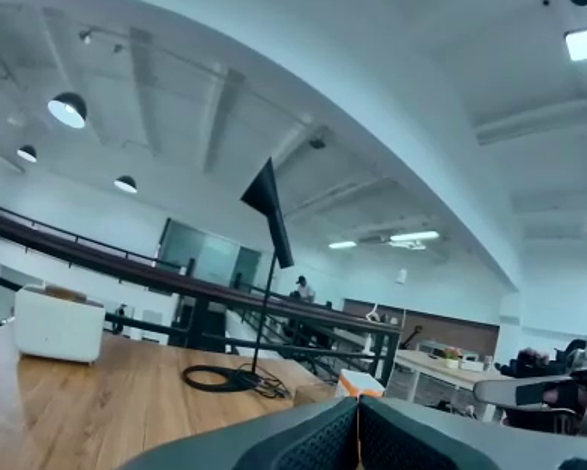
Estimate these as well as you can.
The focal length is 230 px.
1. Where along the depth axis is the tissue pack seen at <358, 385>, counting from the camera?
about 33.6 cm
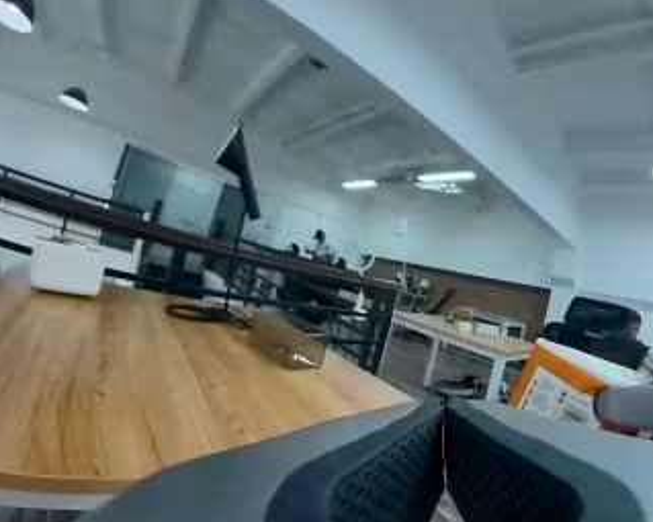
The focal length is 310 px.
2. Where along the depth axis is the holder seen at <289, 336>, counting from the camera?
about 84.9 cm
